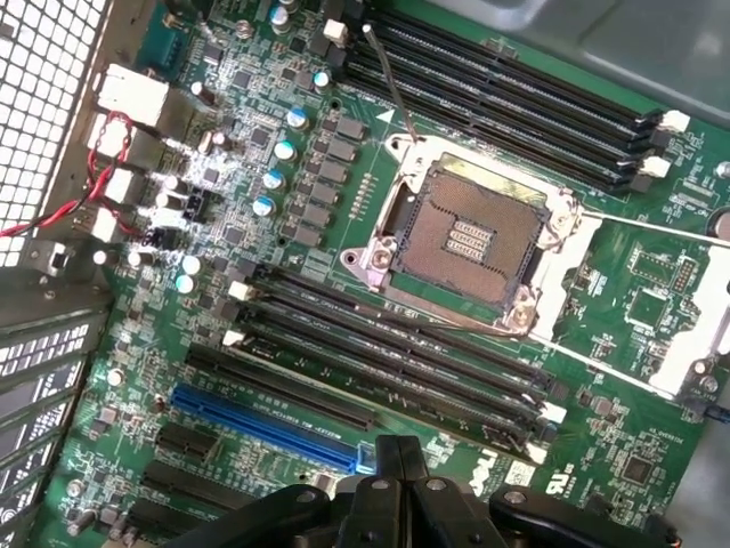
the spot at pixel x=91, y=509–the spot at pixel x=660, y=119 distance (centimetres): 31.9
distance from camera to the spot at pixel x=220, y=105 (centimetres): 20.4
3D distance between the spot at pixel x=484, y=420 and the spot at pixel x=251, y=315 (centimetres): 11.8
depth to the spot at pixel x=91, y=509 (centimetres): 21.7
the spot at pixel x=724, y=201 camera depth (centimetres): 20.9
